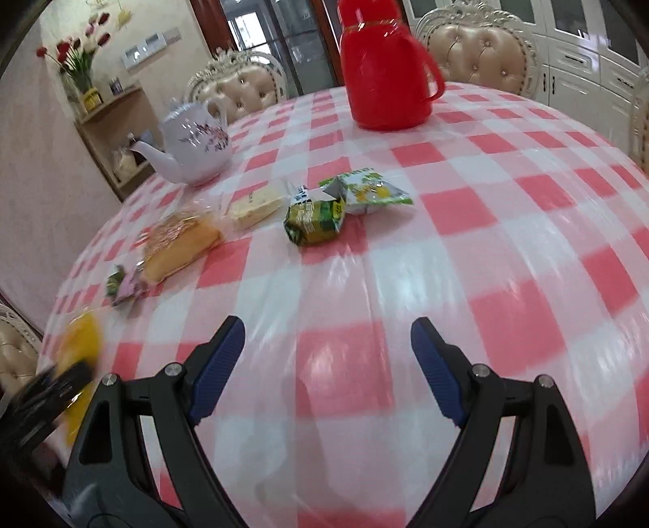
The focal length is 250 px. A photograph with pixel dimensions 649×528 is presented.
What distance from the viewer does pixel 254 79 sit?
972 mm

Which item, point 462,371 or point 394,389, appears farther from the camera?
point 394,389

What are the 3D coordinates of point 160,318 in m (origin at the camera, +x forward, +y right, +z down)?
(0.200, -0.164, 0.064)

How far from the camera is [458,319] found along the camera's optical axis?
0.428 ft

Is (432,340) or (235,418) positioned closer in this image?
(432,340)

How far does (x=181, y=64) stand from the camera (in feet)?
2.719

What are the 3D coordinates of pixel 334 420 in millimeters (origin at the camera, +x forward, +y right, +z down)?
(111, 4, 89)

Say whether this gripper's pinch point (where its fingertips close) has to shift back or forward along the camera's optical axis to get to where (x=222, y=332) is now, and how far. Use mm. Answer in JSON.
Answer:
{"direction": "back", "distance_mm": 32}

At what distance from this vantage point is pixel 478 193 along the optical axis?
197 millimetres

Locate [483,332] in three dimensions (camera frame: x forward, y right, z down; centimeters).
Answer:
(11.9, 9.0, 4.6)

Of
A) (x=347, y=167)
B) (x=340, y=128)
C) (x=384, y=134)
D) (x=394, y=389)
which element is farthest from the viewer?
(x=340, y=128)

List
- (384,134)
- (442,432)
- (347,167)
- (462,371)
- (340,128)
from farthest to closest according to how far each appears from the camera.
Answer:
1. (340,128)
2. (384,134)
3. (347,167)
4. (442,432)
5. (462,371)

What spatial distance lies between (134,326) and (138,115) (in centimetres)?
121.5

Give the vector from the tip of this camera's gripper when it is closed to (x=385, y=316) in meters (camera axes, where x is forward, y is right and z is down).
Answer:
(0.018, 0.035, 0.002)

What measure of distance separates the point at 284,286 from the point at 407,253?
94 millimetres

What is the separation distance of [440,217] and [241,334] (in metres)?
0.170

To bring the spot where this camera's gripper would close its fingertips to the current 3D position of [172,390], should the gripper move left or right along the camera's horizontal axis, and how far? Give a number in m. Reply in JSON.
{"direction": "left", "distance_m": 0.051}

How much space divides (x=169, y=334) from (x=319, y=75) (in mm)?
1844

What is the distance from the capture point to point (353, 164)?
28.6 centimetres

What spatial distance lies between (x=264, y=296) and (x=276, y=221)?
0.300ft

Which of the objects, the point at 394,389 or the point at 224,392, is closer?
the point at 394,389

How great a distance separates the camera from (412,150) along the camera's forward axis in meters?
0.277

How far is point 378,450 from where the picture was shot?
9.4 centimetres

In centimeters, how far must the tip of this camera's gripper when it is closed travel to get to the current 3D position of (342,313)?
2.9

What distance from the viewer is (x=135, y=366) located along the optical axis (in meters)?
0.166

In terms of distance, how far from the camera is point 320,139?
1.220 feet

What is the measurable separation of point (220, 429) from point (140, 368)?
11.5 cm
